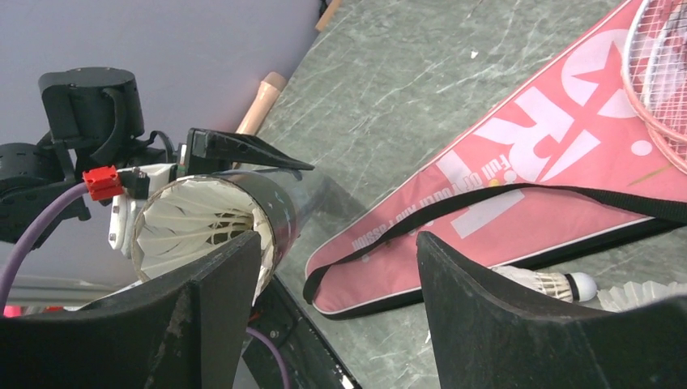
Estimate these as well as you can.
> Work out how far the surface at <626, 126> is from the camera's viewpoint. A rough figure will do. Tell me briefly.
It's roughly 346 mm from the lens.
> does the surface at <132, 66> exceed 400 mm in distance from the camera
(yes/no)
yes
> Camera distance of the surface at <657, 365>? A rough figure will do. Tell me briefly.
About 36 mm from the camera.
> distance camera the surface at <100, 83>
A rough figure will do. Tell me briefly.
Around 294 mm.
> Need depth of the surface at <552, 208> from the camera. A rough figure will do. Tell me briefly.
Estimated at 363 mm.
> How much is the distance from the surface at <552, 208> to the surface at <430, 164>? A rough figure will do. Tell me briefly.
Straight line: 150 mm.
